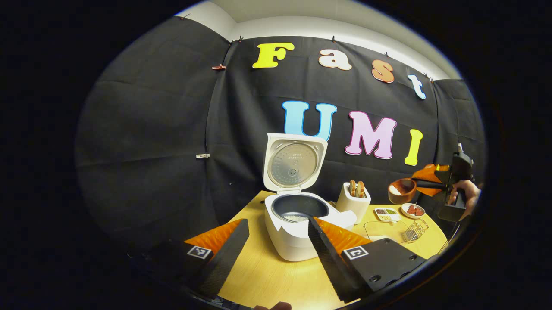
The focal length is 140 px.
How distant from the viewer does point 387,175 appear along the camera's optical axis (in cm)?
69.3

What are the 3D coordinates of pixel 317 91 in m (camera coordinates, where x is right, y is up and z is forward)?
(0.248, 0.468, 0.746)

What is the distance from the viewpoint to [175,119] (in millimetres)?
575

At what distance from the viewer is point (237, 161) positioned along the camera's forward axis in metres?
0.90

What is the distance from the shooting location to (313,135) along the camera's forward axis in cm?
80.3

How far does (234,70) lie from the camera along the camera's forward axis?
0.77 metres

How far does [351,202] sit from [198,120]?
3.250 feet

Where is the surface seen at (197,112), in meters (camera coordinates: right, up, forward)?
(-0.501, 0.327, 0.721)

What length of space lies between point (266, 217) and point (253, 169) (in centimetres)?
49.3

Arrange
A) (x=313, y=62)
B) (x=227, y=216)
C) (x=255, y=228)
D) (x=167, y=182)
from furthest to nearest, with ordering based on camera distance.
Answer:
1. (x=227, y=216)
2. (x=313, y=62)
3. (x=167, y=182)
4. (x=255, y=228)

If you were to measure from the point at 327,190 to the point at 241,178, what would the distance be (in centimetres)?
58.7

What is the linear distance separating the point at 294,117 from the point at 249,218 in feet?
2.22

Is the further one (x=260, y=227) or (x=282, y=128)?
(x=282, y=128)

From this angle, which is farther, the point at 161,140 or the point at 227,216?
the point at 227,216

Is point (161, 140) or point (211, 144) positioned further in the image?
point (211, 144)

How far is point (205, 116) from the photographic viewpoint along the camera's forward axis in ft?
2.63

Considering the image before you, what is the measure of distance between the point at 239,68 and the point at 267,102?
1.280 ft

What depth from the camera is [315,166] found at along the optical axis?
1.820 feet

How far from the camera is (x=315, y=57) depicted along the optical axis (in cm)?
68.3

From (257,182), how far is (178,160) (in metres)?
0.54

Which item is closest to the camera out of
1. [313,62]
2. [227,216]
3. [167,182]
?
[167,182]

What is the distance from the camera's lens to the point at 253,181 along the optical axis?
927 mm

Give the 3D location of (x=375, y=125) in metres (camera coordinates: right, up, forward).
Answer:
(0.632, 0.237, 0.705)
